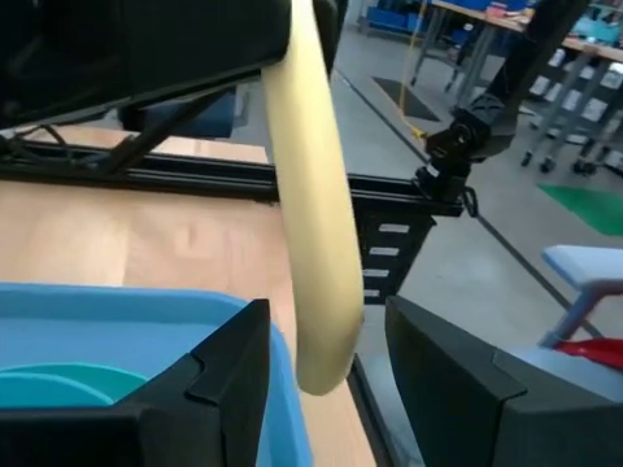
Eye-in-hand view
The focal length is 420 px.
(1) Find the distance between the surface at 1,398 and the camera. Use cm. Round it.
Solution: I'd estimate 19cm.
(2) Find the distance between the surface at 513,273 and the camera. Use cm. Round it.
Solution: I'd estimate 231cm.
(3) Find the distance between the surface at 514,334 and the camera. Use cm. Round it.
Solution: I'd estimate 189cm.
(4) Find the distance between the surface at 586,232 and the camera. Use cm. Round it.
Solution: I'd estimate 296cm.
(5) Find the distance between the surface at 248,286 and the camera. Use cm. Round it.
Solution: I'd estimate 42cm.
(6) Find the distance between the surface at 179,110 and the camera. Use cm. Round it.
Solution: I'd estimate 47cm.
